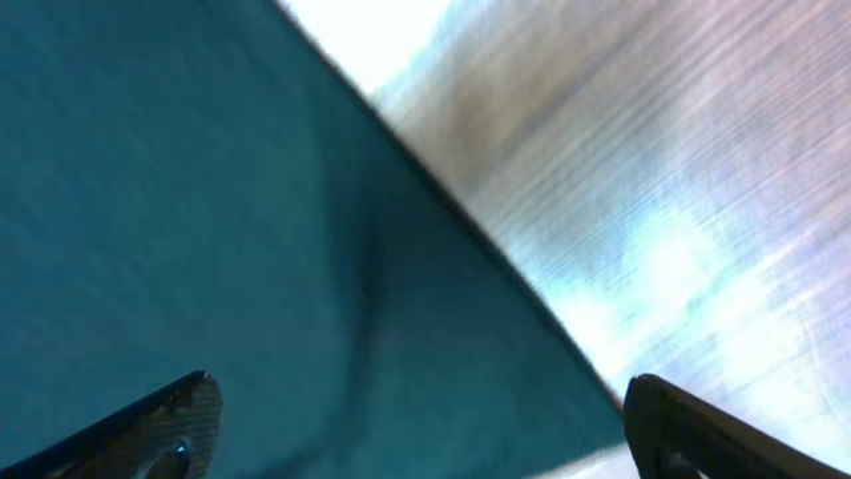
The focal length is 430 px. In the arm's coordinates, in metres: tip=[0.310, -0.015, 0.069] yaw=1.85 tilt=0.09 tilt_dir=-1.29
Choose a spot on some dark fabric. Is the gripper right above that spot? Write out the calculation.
Dark fabric: at (237, 244)
Spot straight below the gripper: (441, 245)
Error right in the picture ~ -0.083 m
Error up in the picture ~ -0.004 m
Picture right, in the arm's axes = (cos(yaw), sin(yaw)) = (cos(1.85), sin(1.85)) = (-0.276, 0.961)
Picture up, in the arm's axes = (-sin(yaw), cos(yaw)) = (-0.961, -0.276)
Move = error right * picture right + error up * picture up = -0.083 * (-0.276, 0.961) + (-0.004) * (-0.961, -0.276) = (0.027, -0.079) m
Goal = tip + move = (0.310, -0.015) + (0.027, -0.079) = (0.337, -0.094) m
Length of the move = sqrt(0.027**2 + (-0.079)**2) = 0.083 m
Lined up (within 0.02 m)? 0.083 >= 0.02, so no
